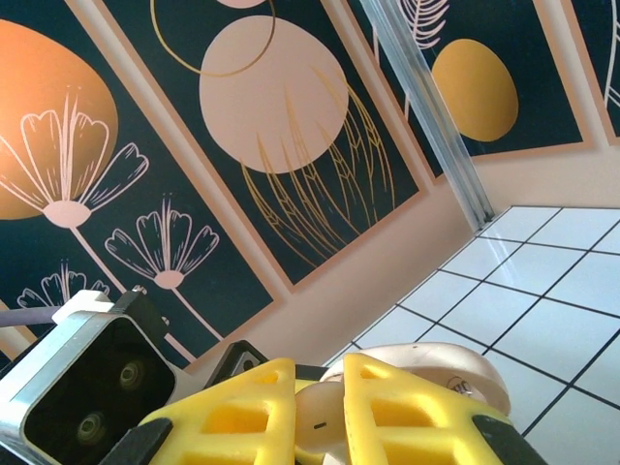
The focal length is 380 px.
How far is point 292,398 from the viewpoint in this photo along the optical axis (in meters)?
0.070

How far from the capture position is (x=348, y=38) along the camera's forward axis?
2.186 feet

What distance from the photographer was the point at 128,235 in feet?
1.884

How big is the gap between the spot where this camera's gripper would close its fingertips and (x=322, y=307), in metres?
0.607

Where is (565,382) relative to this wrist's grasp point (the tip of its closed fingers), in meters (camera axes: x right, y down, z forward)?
(0.251, 0.110, 0.281)

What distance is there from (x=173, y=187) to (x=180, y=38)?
225mm

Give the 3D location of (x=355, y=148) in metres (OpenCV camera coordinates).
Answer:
(0.082, -0.159, 0.692)

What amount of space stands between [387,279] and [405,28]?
45.3 centimetres

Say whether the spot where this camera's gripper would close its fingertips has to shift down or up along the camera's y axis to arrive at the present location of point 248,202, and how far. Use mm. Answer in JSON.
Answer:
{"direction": "up", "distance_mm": 90}

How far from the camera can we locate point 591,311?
0.427 m

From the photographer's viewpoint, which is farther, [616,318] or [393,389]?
[616,318]

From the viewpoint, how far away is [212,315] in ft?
2.064

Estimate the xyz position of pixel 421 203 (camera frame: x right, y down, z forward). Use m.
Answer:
(0.220, -0.064, 0.749)

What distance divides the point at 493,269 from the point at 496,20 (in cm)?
36.0

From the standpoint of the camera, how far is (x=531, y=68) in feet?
1.749

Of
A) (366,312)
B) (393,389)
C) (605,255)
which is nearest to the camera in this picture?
(393,389)

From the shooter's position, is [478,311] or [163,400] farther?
[478,311]

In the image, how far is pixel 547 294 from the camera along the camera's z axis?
0.485 meters

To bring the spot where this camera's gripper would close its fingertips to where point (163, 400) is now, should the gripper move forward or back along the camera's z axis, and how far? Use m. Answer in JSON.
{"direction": "forward", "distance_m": 0.052}

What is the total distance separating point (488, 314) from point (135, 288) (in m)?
0.514

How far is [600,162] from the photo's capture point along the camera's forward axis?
532 millimetres

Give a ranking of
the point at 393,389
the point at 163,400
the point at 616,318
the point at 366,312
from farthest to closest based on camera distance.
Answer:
the point at 366,312 > the point at 616,318 > the point at 163,400 > the point at 393,389

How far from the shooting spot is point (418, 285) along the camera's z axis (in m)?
0.667

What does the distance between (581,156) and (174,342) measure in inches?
26.68

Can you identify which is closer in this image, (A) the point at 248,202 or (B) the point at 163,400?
(B) the point at 163,400

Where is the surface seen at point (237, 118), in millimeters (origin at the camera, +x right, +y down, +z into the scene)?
(-116, -190, 616)

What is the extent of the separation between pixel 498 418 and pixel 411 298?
60.5 cm
